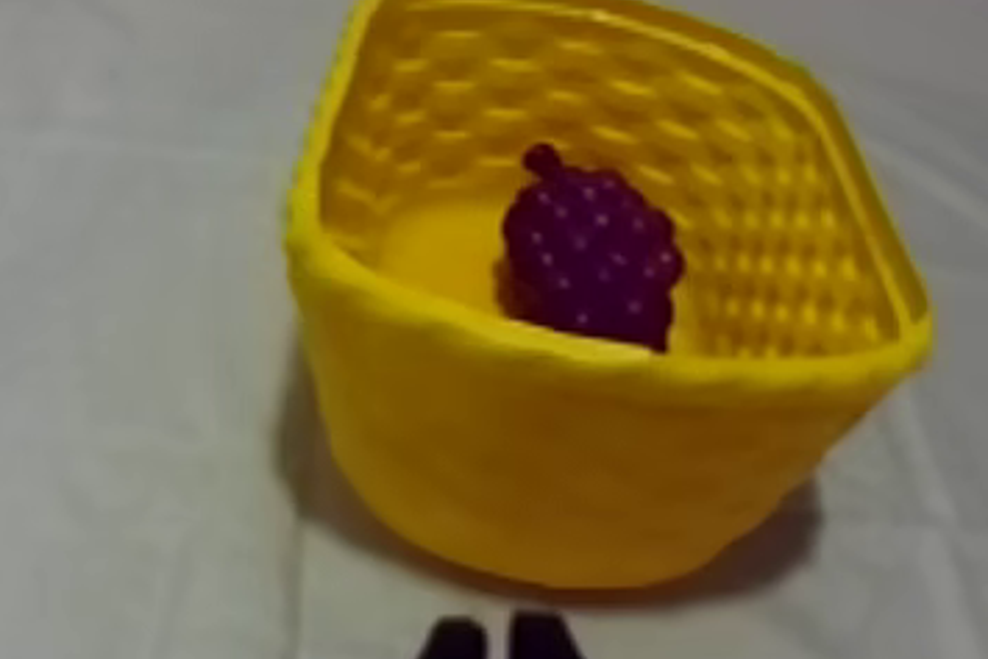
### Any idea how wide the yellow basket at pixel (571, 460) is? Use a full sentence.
The yellow basket at pixel (571, 460) has a width of 15.6 centimetres.

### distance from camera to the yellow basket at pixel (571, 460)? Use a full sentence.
From the lens, the yellow basket at pixel (571, 460) is about 27.0 centimetres away.

